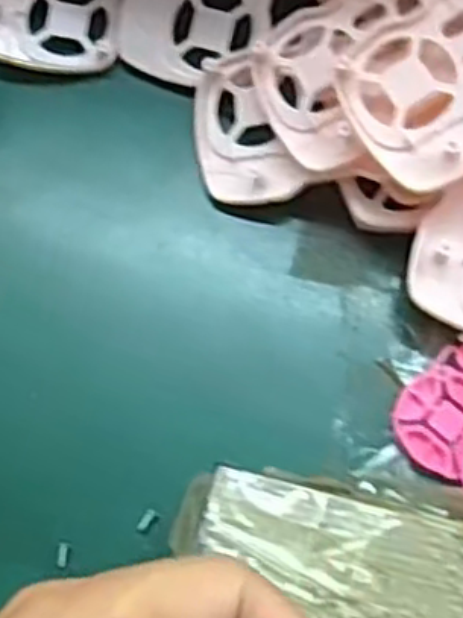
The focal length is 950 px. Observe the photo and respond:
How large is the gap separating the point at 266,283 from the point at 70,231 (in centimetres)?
7.0

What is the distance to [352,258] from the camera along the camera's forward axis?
318mm

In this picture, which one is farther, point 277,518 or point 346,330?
point 346,330

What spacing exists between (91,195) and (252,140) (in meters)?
0.06

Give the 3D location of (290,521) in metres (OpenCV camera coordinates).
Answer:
(0.016, 0.057, 0.265)

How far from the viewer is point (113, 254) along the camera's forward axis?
321mm

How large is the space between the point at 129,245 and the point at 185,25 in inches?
3.27

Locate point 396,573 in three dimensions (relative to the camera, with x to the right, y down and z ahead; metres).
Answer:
(0.044, 0.070, 0.262)

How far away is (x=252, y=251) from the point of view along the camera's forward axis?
1.044 ft

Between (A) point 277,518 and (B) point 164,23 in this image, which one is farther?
(B) point 164,23

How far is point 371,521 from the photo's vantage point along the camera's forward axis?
26.6 centimetres

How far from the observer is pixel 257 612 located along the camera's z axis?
0.20 meters

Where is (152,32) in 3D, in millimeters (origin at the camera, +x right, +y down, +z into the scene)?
(-29, -100, 336)

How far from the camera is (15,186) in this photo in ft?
1.07

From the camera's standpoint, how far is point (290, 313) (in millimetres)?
311

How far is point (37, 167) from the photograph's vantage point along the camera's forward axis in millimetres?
328

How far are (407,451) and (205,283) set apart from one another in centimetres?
8.4

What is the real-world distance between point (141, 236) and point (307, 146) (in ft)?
0.21

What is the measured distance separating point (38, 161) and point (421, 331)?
0.14m

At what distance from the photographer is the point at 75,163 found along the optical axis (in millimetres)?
330
